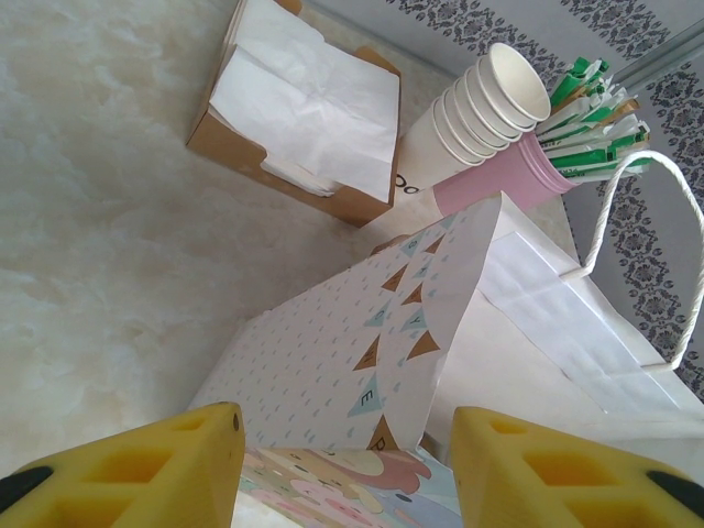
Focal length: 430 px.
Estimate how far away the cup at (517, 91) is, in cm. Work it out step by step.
Real size ~ 8.0 cm
Edges: (488, 52), (539, 120)
Size in pixels = sqrt((539 - 488)**2 + (120 - 52)**2) = 85 px
Depth = focal length * real size / size in pixels = 430 * 8.0 / 85 = 40.5 cm
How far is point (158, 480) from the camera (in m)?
0.061
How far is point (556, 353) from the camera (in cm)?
24.8
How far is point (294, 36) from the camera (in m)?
0.468
